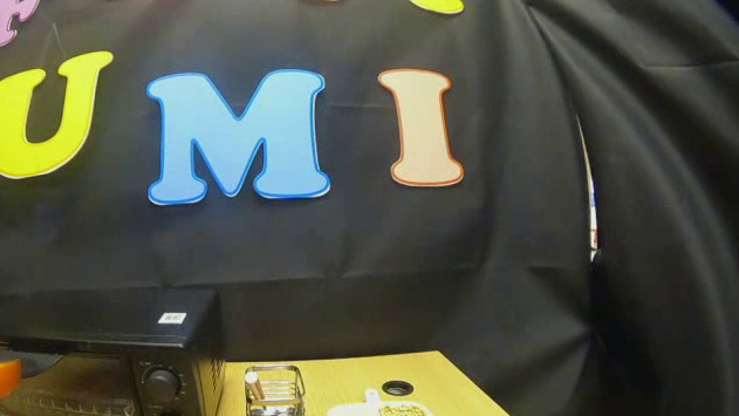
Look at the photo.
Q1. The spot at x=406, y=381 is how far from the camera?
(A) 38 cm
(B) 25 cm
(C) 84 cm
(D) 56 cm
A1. D

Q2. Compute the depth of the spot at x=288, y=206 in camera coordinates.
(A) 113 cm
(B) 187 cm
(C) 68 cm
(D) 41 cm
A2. C

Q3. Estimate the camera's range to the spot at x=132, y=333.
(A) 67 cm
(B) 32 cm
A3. B

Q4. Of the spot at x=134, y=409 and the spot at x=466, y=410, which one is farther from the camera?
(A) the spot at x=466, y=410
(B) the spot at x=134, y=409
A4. A

